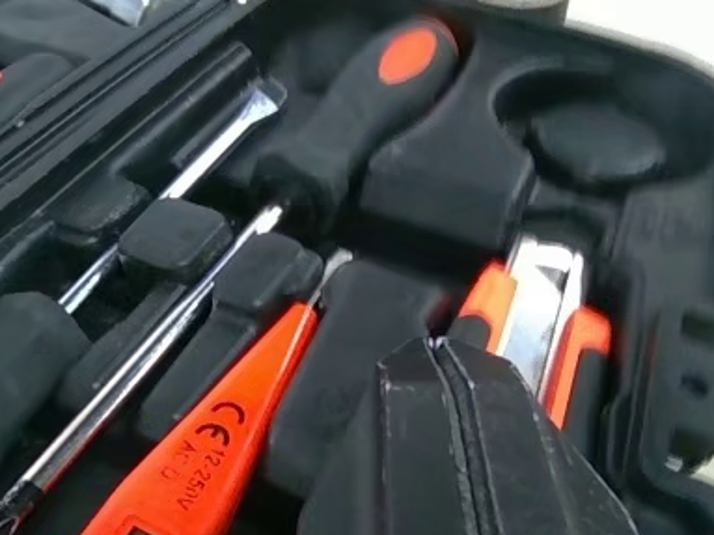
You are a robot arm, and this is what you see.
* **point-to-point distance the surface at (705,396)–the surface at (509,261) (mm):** 47
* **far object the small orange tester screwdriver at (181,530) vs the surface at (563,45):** surface at (563,45)
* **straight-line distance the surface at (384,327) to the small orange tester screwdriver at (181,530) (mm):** 49
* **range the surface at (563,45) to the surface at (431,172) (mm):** 70
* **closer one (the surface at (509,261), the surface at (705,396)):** surface at (705,396)
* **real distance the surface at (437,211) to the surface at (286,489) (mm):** 73
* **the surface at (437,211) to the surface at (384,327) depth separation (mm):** 29
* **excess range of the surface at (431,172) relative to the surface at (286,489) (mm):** 56
